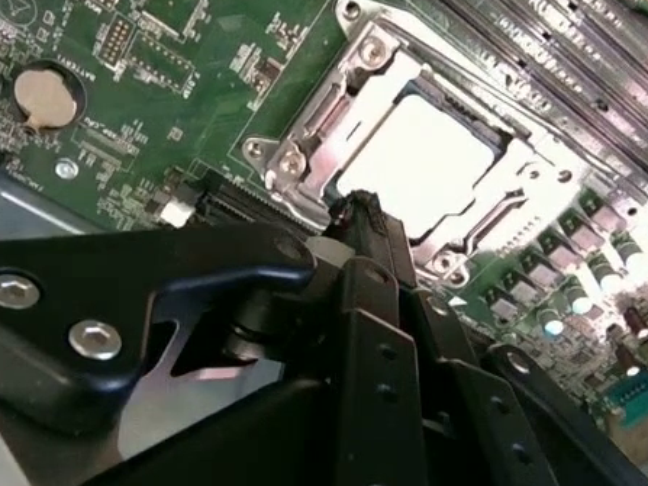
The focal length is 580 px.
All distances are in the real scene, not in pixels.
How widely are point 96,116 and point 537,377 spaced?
16.5 cm

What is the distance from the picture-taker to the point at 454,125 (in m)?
0.189

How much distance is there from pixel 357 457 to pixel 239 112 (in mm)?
150

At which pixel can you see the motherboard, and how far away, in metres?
(139,60), 0.189 metres

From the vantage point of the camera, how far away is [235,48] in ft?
0.611

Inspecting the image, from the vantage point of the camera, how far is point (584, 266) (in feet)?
0.748

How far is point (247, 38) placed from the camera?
0.184 meters

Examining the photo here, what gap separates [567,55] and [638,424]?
0.571 ft

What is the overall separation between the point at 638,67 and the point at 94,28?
0.172 meters

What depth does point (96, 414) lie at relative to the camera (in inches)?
2.81

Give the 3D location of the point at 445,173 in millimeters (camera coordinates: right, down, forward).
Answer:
(42, -24, 199)

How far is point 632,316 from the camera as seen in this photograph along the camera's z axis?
0.772 ft

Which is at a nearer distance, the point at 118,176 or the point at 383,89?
the point at 383,89

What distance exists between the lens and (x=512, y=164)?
0.198m

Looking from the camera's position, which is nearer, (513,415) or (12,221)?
(513,415)

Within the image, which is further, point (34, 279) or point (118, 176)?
point (118, 176)

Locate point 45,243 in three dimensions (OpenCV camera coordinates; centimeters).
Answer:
(-4.2, 0.0, 8.6)

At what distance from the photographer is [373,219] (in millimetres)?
154
